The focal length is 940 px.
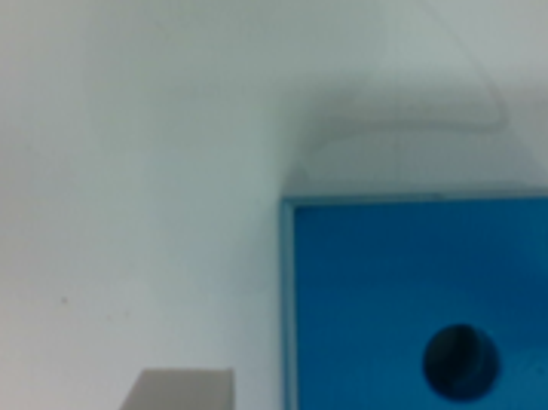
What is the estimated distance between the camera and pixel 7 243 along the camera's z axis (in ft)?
0.719

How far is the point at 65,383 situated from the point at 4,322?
20 millimetres

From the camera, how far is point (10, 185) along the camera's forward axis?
8.58 inches

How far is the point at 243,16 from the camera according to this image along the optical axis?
8.64 inches

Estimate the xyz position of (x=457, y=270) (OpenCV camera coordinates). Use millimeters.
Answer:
(39, 14, 201)

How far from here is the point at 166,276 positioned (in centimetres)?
22.4

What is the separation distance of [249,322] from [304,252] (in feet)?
0.121

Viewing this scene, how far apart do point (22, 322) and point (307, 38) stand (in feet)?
0.309

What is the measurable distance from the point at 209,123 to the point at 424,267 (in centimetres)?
6.1

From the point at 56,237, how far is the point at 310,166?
0.203 ft

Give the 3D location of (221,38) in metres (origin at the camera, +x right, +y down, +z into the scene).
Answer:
(-0.012, -0.039, 0.219)

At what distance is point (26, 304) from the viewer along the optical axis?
221mm

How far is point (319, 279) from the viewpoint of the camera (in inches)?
7.80

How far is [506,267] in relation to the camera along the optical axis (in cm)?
20.2

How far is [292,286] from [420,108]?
58 millimetres

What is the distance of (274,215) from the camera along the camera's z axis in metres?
0.225

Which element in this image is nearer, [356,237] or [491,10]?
[356,237]

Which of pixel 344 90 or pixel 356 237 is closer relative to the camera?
pixel 356 237

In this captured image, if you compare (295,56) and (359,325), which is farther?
(295,56)

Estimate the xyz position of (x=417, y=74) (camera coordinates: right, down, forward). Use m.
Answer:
(0.035, -0.031, 0.225)

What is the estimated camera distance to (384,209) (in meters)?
0.198
